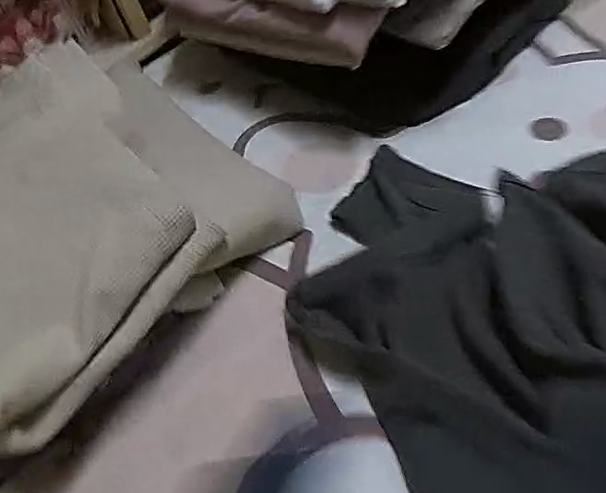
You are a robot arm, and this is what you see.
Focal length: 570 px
**Question:** Of the surface at column 240, row 466 and the surface at column 285, row 7, which has the smaller depth?
**Answer:** The surface at column 240, row 466

**Question:** Verify: the surface at column 119, row 19 has smaller depth from the camera than the surface at column 154, row 477. Write 1 for yes and 0 for no.
**Answer:** 0

**Question:** Of the surface at column 113, row 337 and the surface at column 153, row 174, which lies nearer to the camera?
**Answer:** The surface at column 113, row 337

